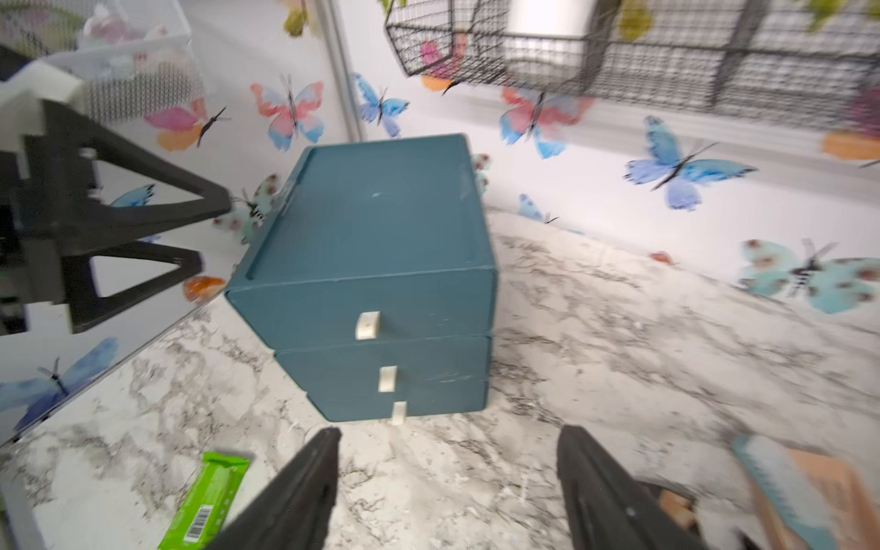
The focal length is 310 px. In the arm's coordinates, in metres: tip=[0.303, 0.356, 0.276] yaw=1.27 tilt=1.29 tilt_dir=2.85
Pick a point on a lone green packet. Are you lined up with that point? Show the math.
Lone green packet: pixel (206, 504)
Spot straight below the gripper: below the picture
Gap right in the picture ≈ -0.250 m
Gap up in the picture ≈ 0.042 m
Picture right, in the arm's axes = (cos(yaw), sin(yaw)) = (cos(1.27), sin(1.27)) = (0.296, 0.955)
Picture up, in the arm's axes = (-sin(yaw), cos(yaw)) = (-0.955, 0.296)
Move = gap right · picture right + gap up · picture up = -0.250 · (0.296, 0.955) + 0.042 · (-0.955, 0.296) = (-0.114, -0.226) m
Target = tip + move = (0.303, 0.356) + (-0.114, -0.226) = (0.189, 0.130) m
Length of the move = √((-0.114)² + (-0.226)²) = 0.253 m
Lined up (within 0.02 m)? 0.253 ≥ 0.02, so no
